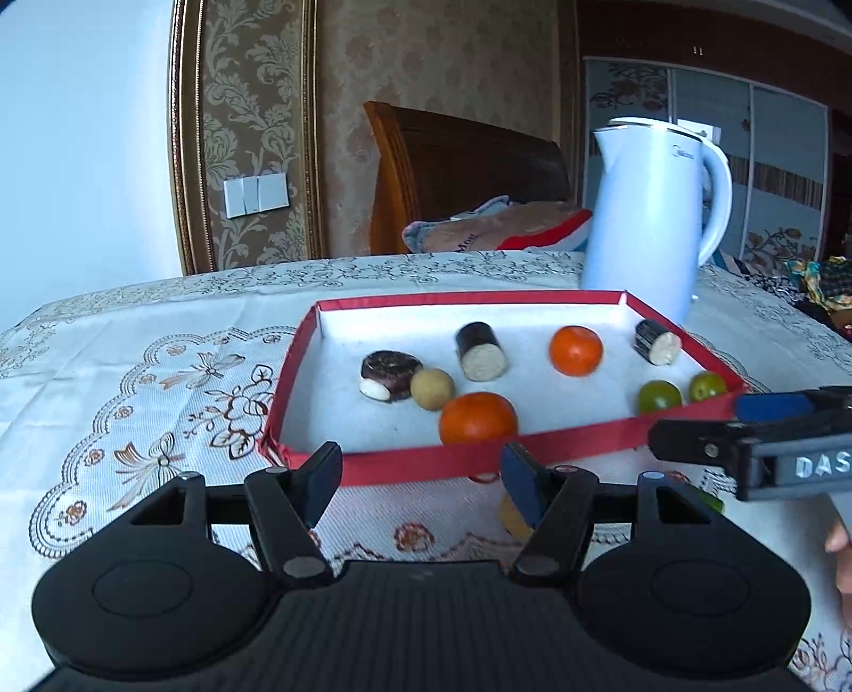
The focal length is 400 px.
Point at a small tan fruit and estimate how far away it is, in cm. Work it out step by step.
Location: (431, 389)
Edges: (416, 403), (446, 373)
Size in pixels = √((446 - 416)² + (403 - 373)²) = 42 px
True size ≈ 2.7 cm
Distance = focal length × true size / size in pixels = 400 × 2.7 / 42 = 25.7 cm
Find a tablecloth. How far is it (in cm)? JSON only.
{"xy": [133, 384], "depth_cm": 28.2}
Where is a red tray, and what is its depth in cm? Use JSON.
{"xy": [404, 466], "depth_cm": 19.2}
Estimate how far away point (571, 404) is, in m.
0.265
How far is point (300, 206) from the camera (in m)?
0.966
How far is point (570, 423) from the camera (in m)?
0.247
